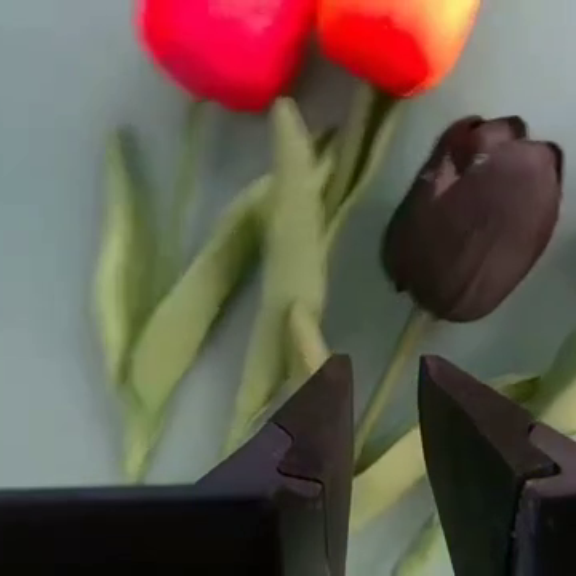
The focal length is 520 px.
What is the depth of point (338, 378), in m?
0.09
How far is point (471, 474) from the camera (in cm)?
7.5
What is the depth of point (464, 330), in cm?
14.6
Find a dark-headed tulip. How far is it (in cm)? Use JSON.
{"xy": [474, 216], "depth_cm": 11.0}
